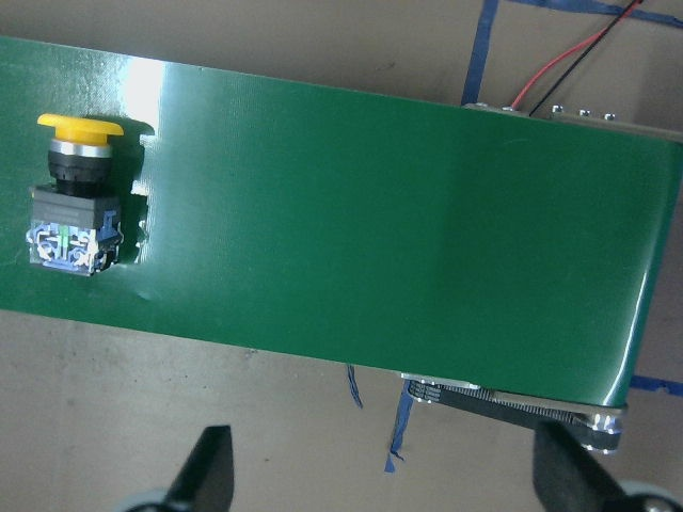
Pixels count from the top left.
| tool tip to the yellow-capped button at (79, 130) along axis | 0.105m |
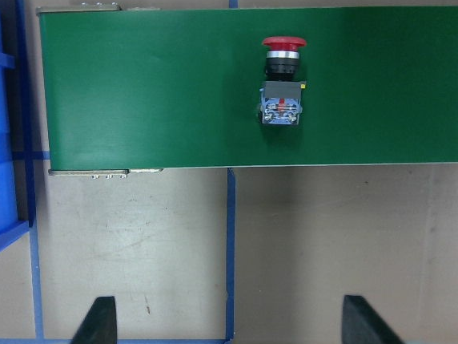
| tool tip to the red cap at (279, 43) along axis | 0.203m |
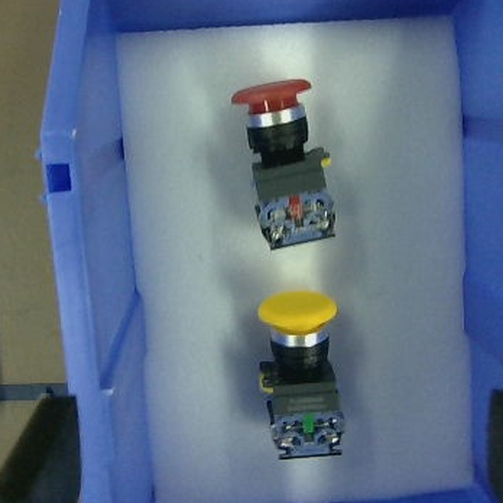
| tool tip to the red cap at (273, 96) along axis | 0.174m |
